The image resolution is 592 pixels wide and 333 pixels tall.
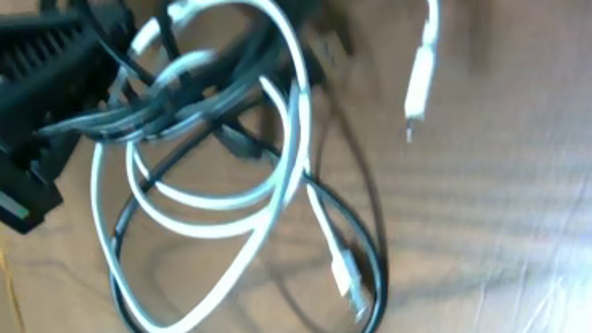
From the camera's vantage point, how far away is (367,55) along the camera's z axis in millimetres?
201

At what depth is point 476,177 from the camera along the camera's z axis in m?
0.179

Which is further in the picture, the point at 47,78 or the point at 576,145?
the point at 47,78

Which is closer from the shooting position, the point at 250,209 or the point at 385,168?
the point at 385,168

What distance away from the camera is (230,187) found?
11.11 inches

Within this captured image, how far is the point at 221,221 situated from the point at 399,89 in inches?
5.57

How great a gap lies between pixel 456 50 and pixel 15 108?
15.6 centimetres

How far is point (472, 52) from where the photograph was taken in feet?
0.565

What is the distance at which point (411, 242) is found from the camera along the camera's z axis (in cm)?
20.2

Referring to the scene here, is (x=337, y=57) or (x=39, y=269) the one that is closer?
(x=337, y=57)

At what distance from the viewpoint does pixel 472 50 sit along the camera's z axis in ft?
0.565

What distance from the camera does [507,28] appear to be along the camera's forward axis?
6.44 inches

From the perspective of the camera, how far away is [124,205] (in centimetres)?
38.9

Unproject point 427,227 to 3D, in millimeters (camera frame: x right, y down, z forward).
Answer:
(46, 22, 196)

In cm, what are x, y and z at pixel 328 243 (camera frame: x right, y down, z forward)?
(1.4, 3.4, 23.5)

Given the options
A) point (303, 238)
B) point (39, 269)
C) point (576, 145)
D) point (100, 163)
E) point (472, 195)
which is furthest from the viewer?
point (39, 269)

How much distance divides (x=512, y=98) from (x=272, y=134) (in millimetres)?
107

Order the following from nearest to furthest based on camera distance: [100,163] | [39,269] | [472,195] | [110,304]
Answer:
[472,195] < [100,163] < [110,304] < [39,269]

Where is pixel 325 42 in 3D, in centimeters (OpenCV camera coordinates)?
(1.1, -4.8, 21.4)

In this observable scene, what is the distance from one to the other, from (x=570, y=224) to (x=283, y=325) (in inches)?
6.08

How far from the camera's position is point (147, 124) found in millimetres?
202

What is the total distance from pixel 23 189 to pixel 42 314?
59.5 centimetres
